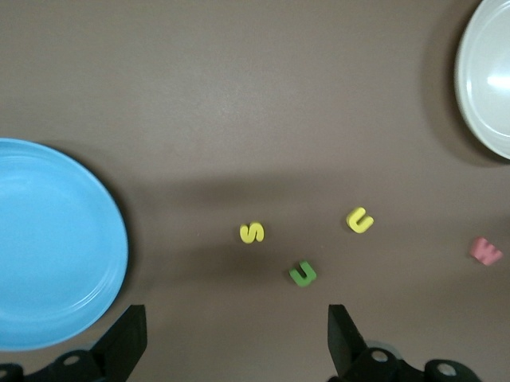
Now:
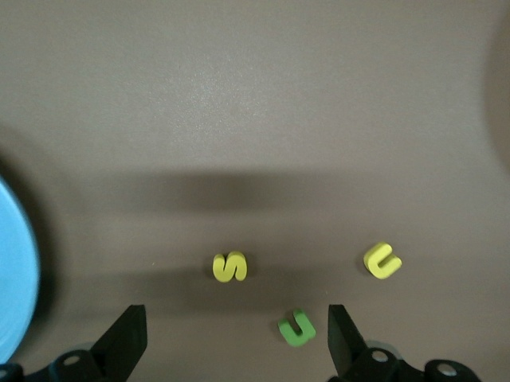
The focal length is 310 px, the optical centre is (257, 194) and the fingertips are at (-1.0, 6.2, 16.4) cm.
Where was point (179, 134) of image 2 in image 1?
[210, 142]
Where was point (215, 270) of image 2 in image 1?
[242, 235]
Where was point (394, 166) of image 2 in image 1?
[362, 152]
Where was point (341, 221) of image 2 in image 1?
[327, 194]
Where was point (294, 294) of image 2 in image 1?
[299, 249]
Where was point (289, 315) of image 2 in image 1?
[296, 265]
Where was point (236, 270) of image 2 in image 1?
[256, 234]
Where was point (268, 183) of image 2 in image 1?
[274, 172]
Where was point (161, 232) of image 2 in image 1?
[202, 212]
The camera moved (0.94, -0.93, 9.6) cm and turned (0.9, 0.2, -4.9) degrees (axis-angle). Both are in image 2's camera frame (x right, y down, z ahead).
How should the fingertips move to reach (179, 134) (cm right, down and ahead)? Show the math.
Same point in image 1: (210, 142)
Lens distortion: small
With the camera's turn undone = (210, 142) rotated by (-0.9, -0.2, 4.9) degrees = (213, 143)
Shift in x = 213 − 179 = 34 px
Pixels from centre = 213 − 257 = -44 px
Depth = (focal length × move right − pixels from centre × move ahead) ÷ shift = (310 × 0.94 − (-44) × 9.6) ÷ 34 = (291.4 − (-422.4)) ÷ 34 = 713.8 ÷ 34 = 21.0 cm
Right of the camera = (x − centre x) × depth ÷ focal length = (179 − 257) × 21.0 ÷ 310 = -5.3 cm
Down from the camera = (y − centre y) × depth ÷ focal length = (134 − 194) × 21.0 ÷ 310 = -4.1 cm
From the fingertips = (right, down, depth) − fingertips = (-5.3, -4.1, 21.0) − (-1.0, 6.2, 16.4) = (-4.3, -10.3, 4.6) cm
Is that point where the fingertips would close? no
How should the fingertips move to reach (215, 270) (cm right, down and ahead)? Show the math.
Same point in image 1: (242, 235)
Lens distortion: small
With the camera's turn undone = (242, 235) rotated by (-0.9, -0.2, 4.9) degrees = (237, 238)
Shift in y = 238 − 270 = -32 px
Pixels from centre = 238 − 194 = 44 px
Depth = (focal length × move down − pixels from centre × move ahead) ÷ shift = (310 × (-0.93) − 44 × 9.6) ÷ (-32) = (-288.3 − 422.4) ÷ (-32) = -710.7 ÷ (-32) = 22.2 cm
Right of the camera = (x − centre x) × depth ÷ focal length = (215 − 257) × 22.2 ÷ 310 = -3.0 cm
Down from the camera = (y − centre y) × depth ÷ focal length = (270 − 194) × 22.2 ÷ 310 = 5.4 cm
From the fingertips = (right, down, depth) − fingertips = (-3.0, 5.4, 22.2) − (-1.0, 6.2, 16.4) = (-2.0, -0.8, 5.8) cm
Is that point where the fingertips would close? no
